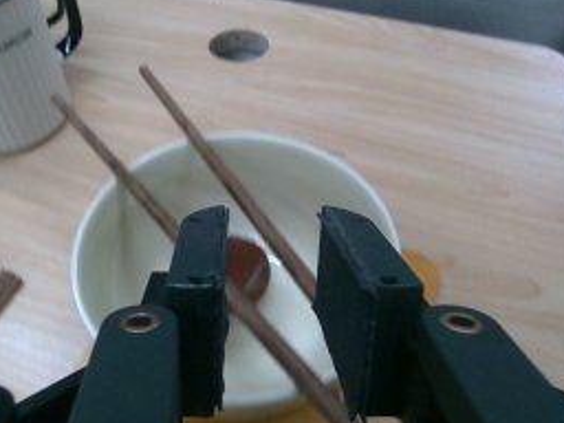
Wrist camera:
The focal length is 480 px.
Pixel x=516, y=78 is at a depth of 375 mm.
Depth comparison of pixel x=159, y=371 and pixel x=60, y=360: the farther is pixel x=60, y=360.
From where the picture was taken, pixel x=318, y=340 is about 218 mm away.
